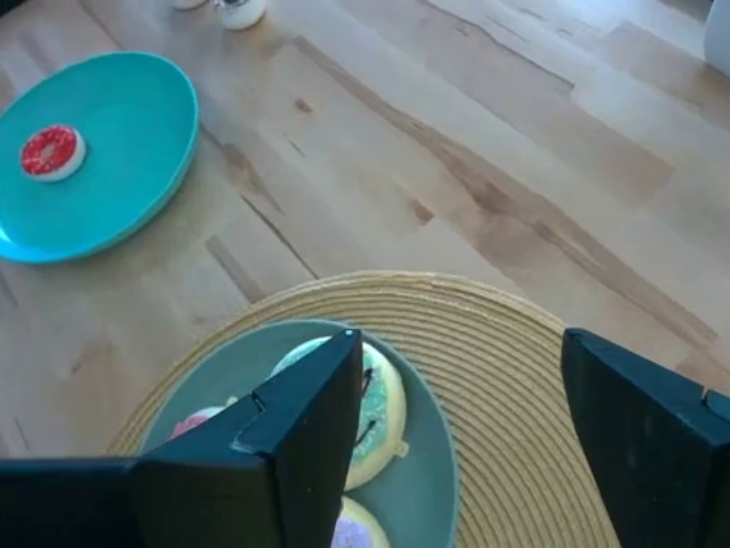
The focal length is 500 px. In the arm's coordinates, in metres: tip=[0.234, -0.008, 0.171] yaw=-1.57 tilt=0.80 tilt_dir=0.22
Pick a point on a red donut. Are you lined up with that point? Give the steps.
Red donut: at (52, 157)
Where the gripper would land if lowered straight down: (516, 438)
Offset right in the picture ≈ -0.345 m
Offset up in the picture ≈ 0.214 m
Picture right, in the arm's axes = (cos(yaw), sin(yaw)) = (cos(-1.57), sin(-1.57)) = (0.001, -1.000)
Picture up, in the arm's axes = (-sin(yaw), cos(yaw)) = (1.000, 0.001)
Move = offset right · picture right + offset up · picture up = -0.345 · (0.001, -1.000) + 0.214 · (1.000, 0.001) = (0.214, 0.345) m
Goal = tip + move = (0.234, -0.008) + (0.214, 0.345) = (0.448, 0.337) m
Length of the move = √(0.214² + 0.345²) = 0.406 m
Lined up (within 0.02 m)? 0.406 ≥ 0.02, so no
